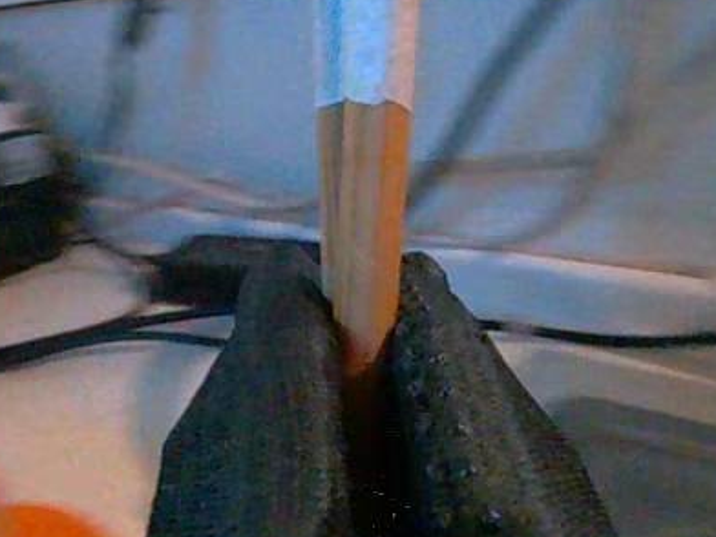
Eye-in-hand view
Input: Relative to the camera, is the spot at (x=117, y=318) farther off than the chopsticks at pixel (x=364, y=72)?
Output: yes
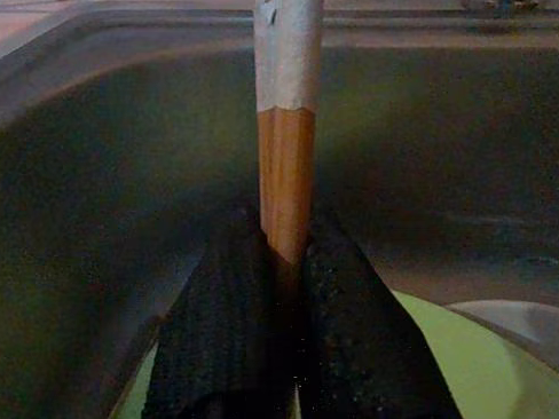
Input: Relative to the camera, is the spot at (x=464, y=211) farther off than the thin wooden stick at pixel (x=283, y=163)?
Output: yes
